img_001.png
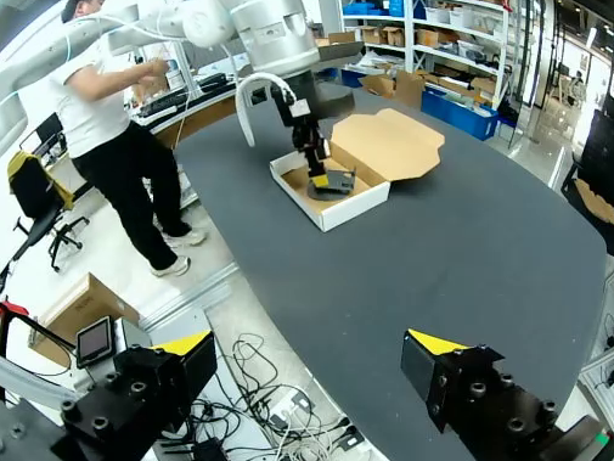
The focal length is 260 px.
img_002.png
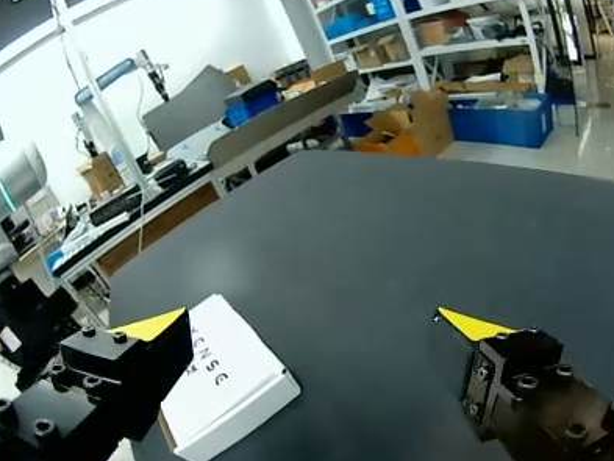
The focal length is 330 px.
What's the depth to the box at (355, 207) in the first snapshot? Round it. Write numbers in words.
forty-two centimetres
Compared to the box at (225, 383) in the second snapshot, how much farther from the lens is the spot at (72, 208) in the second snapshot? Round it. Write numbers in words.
one hundred seventy-four centimetres
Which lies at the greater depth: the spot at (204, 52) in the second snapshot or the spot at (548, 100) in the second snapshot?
the spot at (204, 52) in the second snapshot
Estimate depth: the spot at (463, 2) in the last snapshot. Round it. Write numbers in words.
one hundred eighty-eight centimetres
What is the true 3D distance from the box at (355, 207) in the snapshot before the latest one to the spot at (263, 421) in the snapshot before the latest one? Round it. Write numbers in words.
eighty-four centimetres
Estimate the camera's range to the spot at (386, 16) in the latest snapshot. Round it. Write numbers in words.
two hundred sixty centimetres
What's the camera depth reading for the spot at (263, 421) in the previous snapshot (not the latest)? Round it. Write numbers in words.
seventy-five centimetres
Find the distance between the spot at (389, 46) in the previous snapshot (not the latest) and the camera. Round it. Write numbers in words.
two hundred fifty-two centimetres
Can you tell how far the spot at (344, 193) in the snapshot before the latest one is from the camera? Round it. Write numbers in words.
forty-seven centimetres
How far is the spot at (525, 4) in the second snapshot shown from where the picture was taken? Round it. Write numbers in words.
one hundred forty-eight centimetres
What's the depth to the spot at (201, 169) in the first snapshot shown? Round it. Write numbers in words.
sixty-two centimetres
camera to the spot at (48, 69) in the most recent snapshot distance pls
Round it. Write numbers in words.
two hundred twenty-six centimetres
